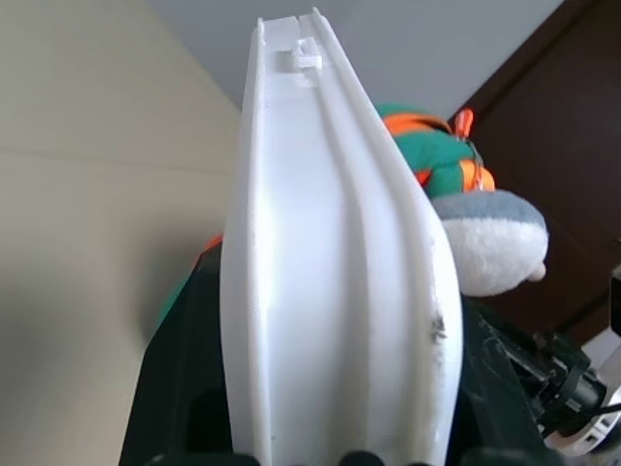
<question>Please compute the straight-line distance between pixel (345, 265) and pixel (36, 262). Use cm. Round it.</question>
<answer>35 centimetres</answer>
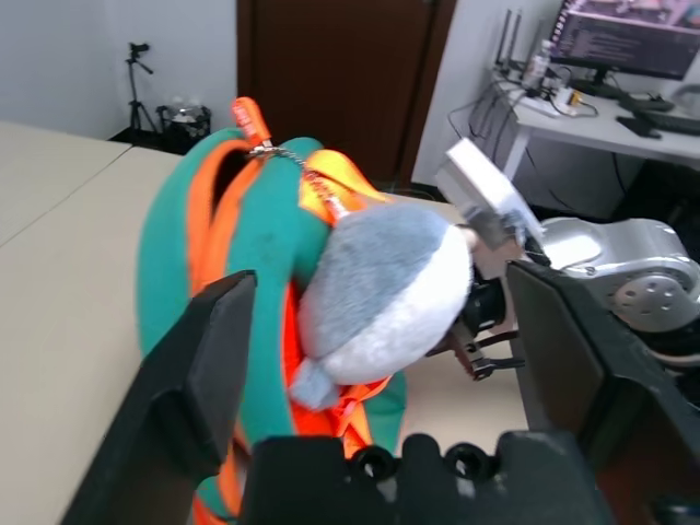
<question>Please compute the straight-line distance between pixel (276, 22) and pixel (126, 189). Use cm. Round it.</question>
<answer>162 centimetres</answer>
